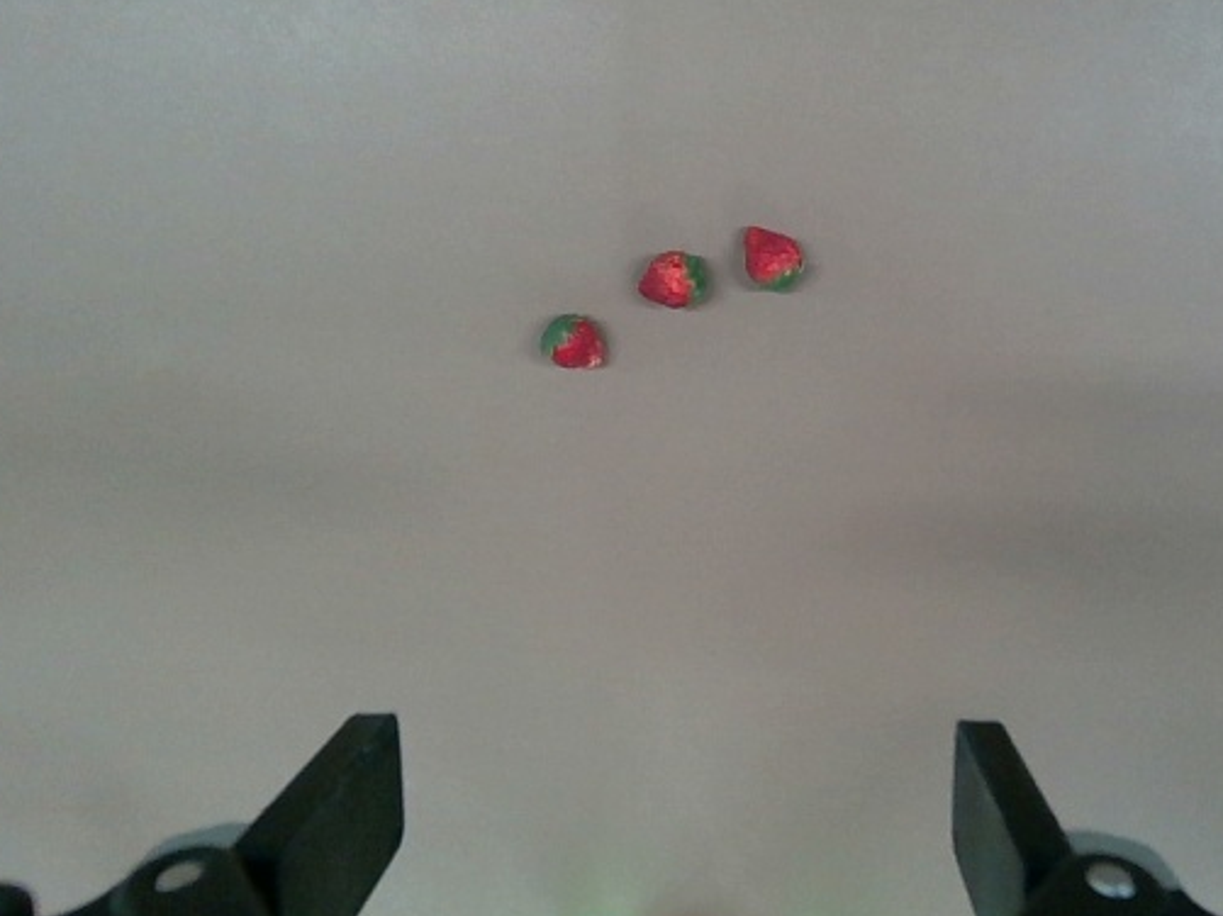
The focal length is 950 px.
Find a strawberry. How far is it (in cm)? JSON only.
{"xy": [573, 344], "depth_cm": 53.8}
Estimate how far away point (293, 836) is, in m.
0.11
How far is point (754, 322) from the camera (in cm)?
55.9
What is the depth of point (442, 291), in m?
0.56
